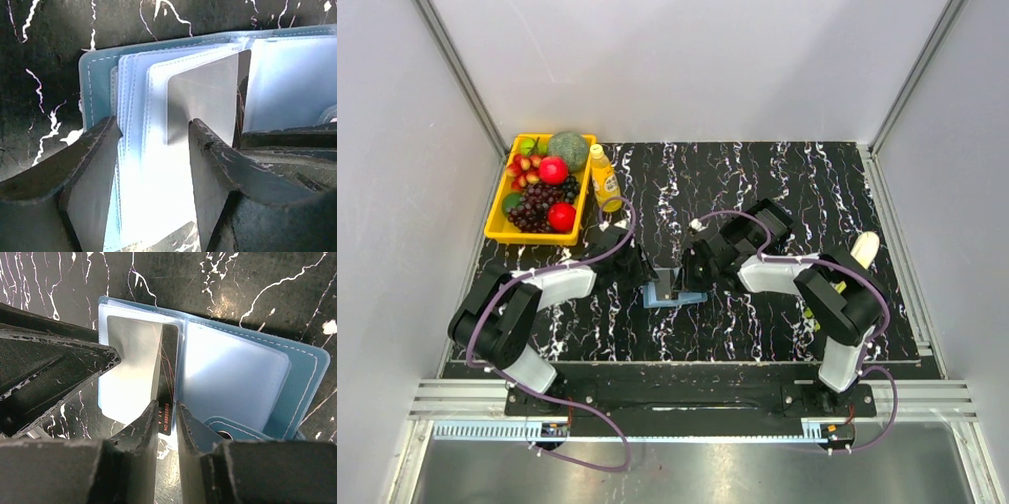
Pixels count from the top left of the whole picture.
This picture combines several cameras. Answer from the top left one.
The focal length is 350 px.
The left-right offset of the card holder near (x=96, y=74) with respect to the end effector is 2 centimetres to the left.
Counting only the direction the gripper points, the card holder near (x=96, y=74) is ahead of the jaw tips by 1 centimetre.
